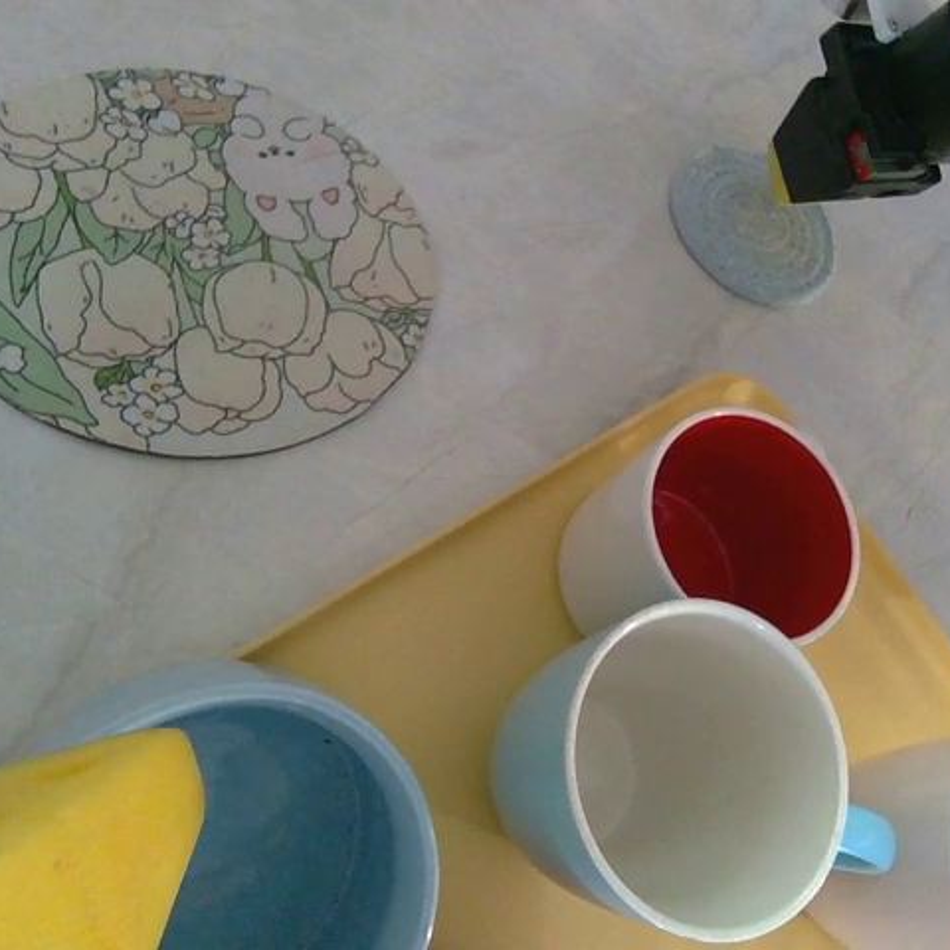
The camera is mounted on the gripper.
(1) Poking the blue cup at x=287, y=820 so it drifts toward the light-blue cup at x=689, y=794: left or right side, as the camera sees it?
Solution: left
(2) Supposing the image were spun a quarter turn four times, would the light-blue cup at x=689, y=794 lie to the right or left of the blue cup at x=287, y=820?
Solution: right
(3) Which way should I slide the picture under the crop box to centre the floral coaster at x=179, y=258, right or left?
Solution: right
